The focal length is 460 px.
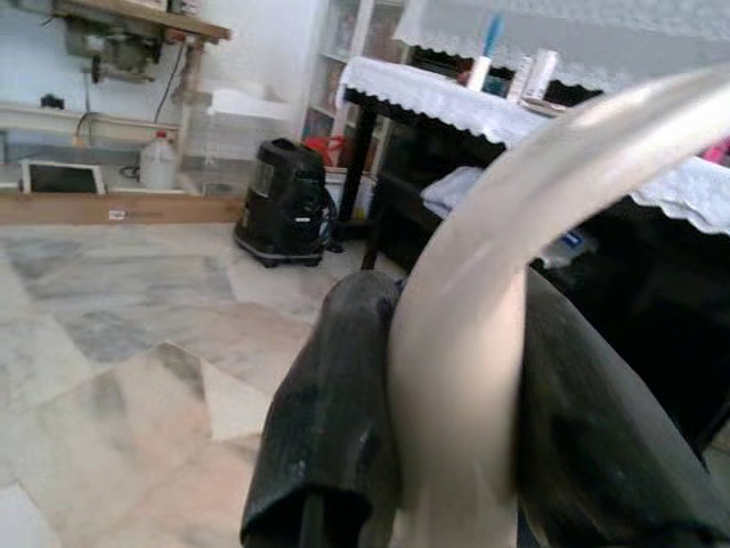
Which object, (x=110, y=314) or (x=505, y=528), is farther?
(x=110, y=314)

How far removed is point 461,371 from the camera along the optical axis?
6.0cm

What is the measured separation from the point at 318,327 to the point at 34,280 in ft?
4.731

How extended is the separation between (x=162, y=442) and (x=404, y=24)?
157.0 centimetres

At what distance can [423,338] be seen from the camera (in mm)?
62

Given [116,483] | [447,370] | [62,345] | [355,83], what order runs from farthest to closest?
[355,83] → [62,345] → [116,483] → [447,370]

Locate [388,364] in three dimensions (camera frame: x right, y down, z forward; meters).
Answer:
(0.002, 0.015, 0.066)

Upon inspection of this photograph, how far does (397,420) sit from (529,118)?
1219mm

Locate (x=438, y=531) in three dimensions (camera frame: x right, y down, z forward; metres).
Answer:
(0.010, 0.040, 0.068)

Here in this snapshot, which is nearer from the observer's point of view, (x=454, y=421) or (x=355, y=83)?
(x=454, y=421)

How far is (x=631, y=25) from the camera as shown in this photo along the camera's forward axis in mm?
1200

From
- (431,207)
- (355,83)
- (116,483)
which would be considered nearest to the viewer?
(116,483)

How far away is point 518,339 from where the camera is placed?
62mm

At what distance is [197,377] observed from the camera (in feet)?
3.484

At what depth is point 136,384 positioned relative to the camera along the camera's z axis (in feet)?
3.261

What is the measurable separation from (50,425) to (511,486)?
41.89 inches

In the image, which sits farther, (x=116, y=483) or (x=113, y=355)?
(x=113, y=355)

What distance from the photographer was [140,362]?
105.4 cm

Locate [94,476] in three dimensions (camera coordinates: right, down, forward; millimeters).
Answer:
(-506, 387, 813)

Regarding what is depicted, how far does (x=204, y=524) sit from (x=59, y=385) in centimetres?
43.8

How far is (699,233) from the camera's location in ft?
3.039

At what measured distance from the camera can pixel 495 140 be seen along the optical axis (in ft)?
3.975

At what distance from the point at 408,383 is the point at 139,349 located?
118.2cm
